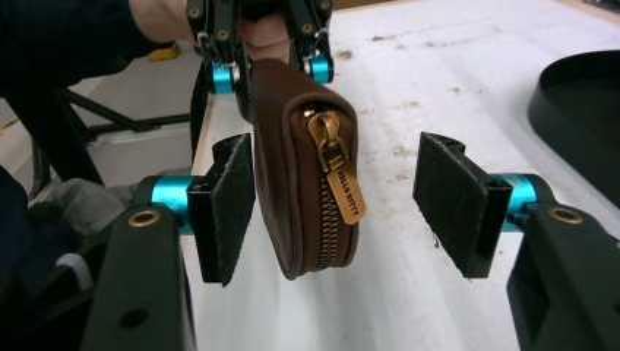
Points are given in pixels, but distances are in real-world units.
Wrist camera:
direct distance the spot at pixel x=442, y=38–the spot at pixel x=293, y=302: 0.398 m
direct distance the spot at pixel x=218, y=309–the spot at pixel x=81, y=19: 0.329 m
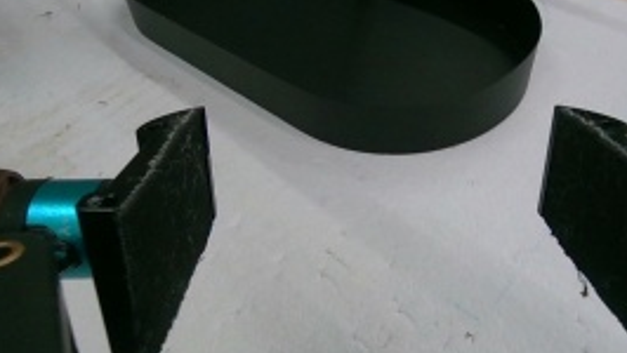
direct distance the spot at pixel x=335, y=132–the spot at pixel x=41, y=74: 0.204 m
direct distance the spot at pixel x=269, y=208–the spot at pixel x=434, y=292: 0.081 m
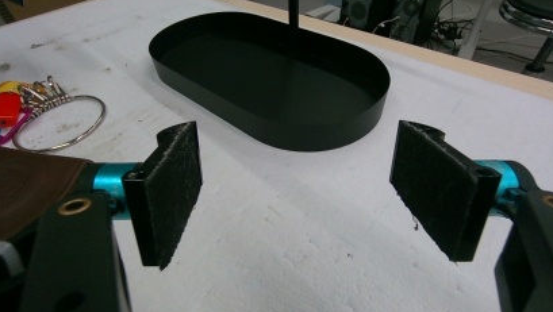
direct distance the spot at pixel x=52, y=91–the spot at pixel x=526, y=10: 1.024 m
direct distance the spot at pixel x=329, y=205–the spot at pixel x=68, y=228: 0.172 m
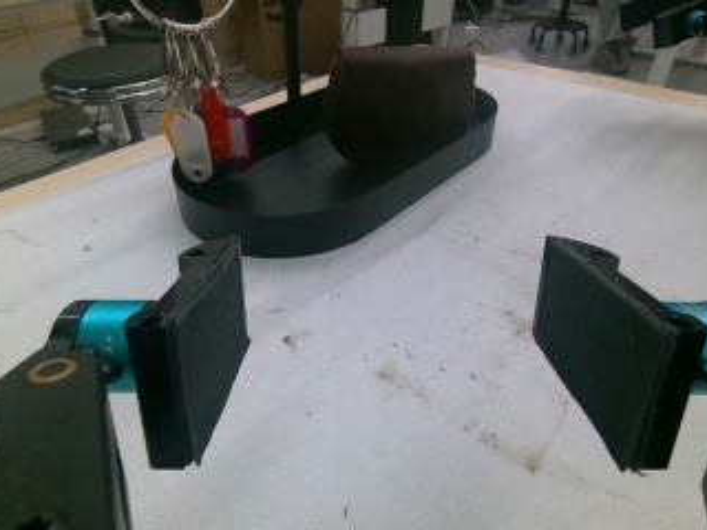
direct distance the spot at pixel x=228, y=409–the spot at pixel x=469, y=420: 0.101 m
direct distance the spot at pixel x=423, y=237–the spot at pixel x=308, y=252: 0.074 m
